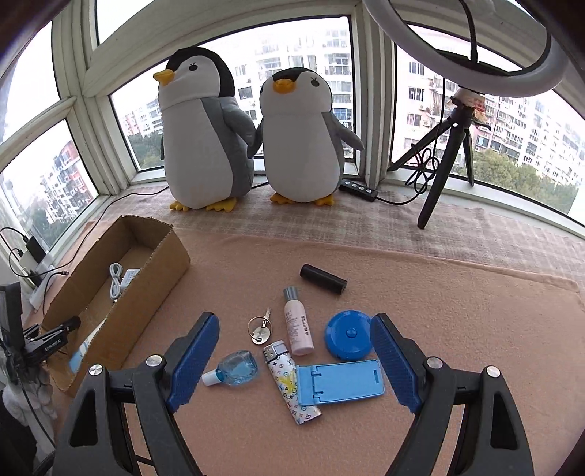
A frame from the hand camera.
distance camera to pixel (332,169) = 31.1 cm
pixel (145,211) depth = 42.6 cm
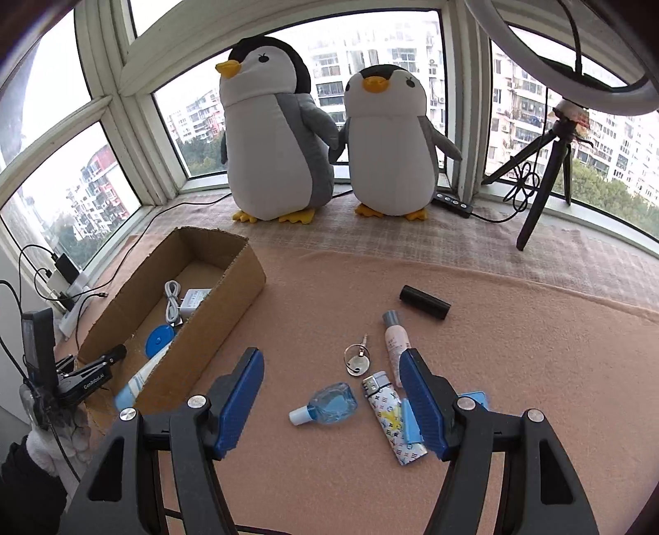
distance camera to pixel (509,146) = 28.7 cm
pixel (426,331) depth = 23.0 cm
